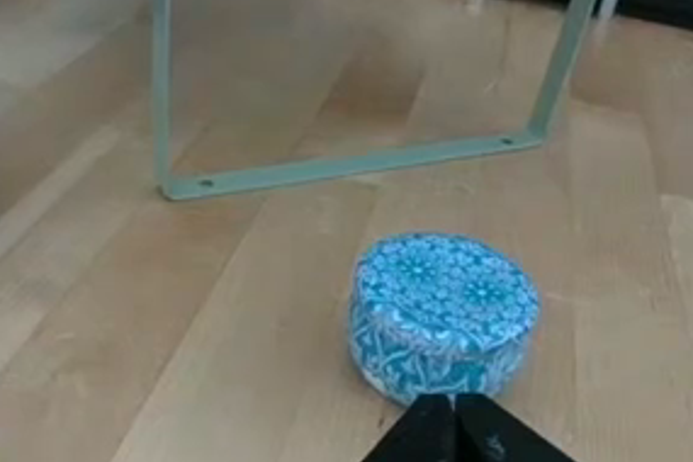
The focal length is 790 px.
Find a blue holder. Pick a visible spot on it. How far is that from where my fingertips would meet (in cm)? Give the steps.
Where the fingertips would meet: at (447, 428), depth ~ 11.0 cm
Blue holder: at (446, 297), depth ~ 25.7 cm
Ahead = object depth - fingertip depth = 25.7 - 11.0 = 14.7 cm
Right of the fingertips ~ 1.3 cm
Down from the fingertips ~ -1.7 cm
Straight-line distance = sqrt(ahead**2 + right**2 + down**2) = sqrt(14.7**2 + 1.3**2 + (-1.7)**2) = 14.9 cm
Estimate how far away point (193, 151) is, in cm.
38.0
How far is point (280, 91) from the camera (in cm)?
44.6
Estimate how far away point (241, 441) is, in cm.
24.6
